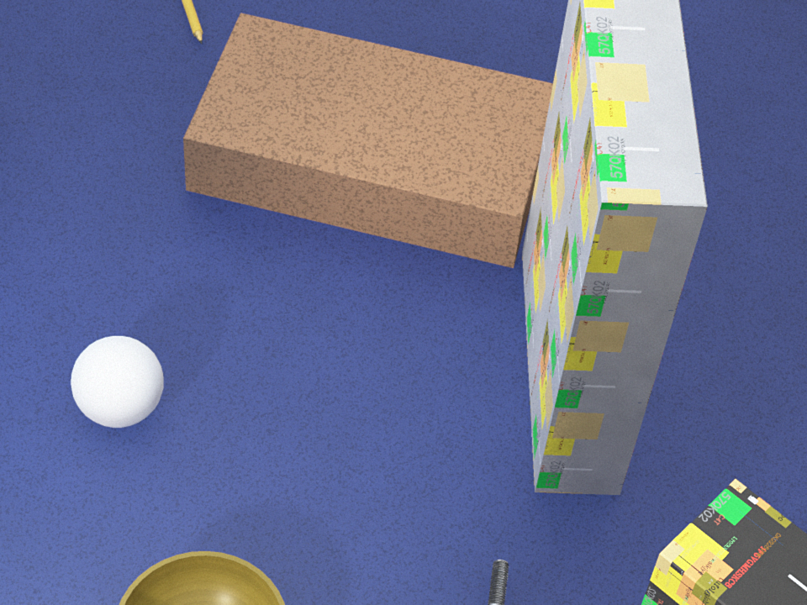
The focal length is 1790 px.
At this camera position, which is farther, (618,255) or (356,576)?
(356,576)

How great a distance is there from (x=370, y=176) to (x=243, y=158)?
0.09 meters

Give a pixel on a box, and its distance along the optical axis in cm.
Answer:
[608,237], 91.6 cm

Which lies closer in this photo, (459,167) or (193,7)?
(459,167)

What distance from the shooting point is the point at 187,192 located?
1.25 meters

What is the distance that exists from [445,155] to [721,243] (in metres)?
0.21

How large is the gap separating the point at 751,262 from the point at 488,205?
19.7cm

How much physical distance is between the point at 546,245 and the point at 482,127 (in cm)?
15.5

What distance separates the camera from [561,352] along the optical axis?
101.6 centimetres

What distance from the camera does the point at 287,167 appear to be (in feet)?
3.94

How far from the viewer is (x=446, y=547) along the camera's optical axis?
3.565ft

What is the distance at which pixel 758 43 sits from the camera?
4.506ft

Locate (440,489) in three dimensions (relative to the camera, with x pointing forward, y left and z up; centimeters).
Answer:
(111.1, -2.3, -11.6)

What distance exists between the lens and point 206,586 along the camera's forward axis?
41.12 inches

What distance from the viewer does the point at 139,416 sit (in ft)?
3.60

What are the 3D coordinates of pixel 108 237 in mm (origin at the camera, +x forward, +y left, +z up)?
(1217, 200, 44)

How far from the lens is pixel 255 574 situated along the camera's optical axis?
1.03 meters

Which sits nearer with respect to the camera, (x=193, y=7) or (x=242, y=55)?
(x=242, y=55)
